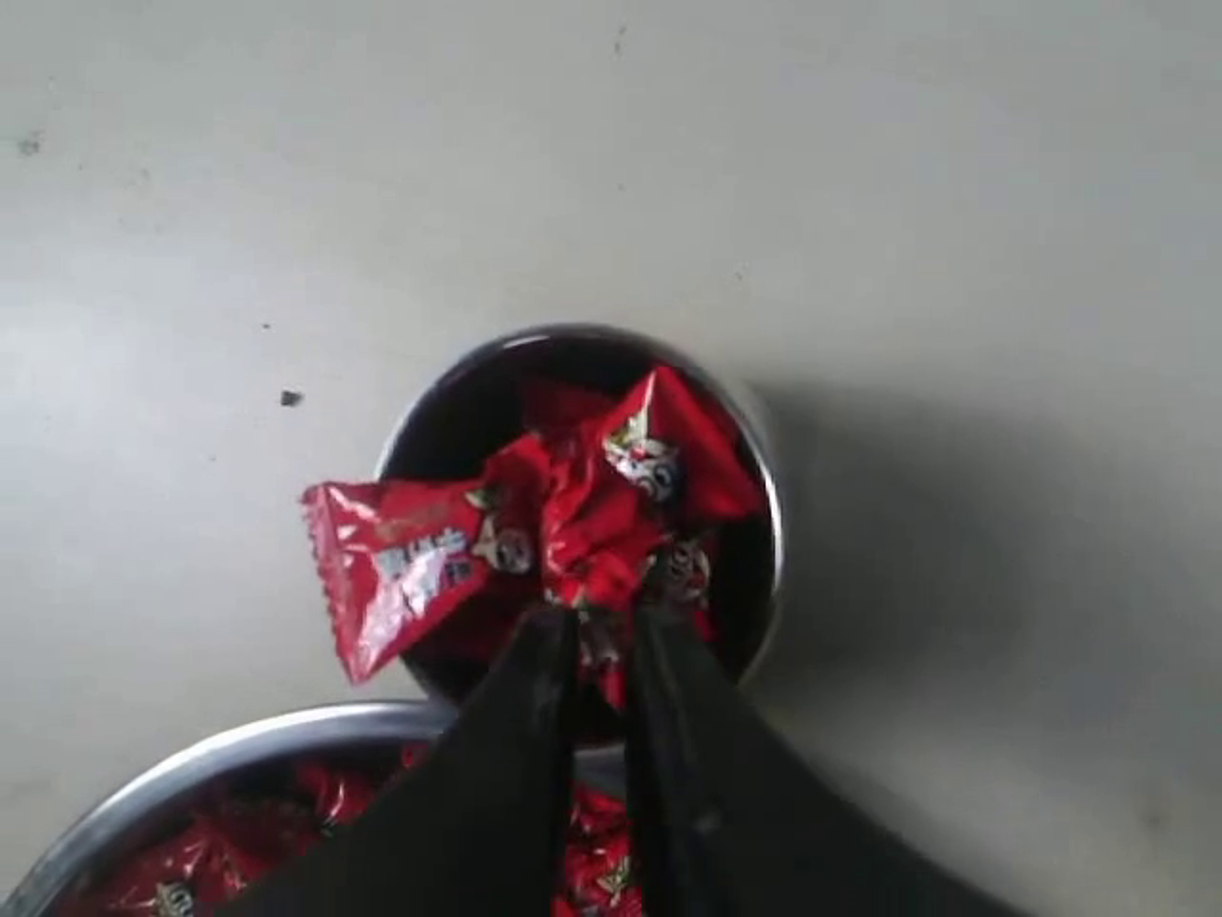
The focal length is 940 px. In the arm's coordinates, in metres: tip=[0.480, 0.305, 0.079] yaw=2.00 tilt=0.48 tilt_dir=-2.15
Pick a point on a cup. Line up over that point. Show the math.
Cup: pixel (764, 480)
Where the gripper would land: (710, 577)
Offset right in the picture ≈ 0.018 m
Offset up in the picture ≈ 0.024 m
Picture right, in the arm's axes = (cos(yaw), sin(yaw)) = (cos(2.00), sin(2.00)) = (-0.416, 0.909)
Picture up, in the arm's axes = (-sin(yaw), cos(yaw)) = (-0.909, -0.416)
Move = offset right · picture right + offset up · picture up = 0.018 · (-0.416, 0.909) + 0.024 · (-0.909, -0.416) = (-0.029, 0.006) m
Target = tip + move = (0.480, 0.305) + (-0.029, 0.006) = (0.451, 0.311) m
Distance to move = √((-0.029)² + 0.006²) = 0.030 m
Lined up to begin with (within 0.02 m)? 0.030 ≥ 0.02, so no
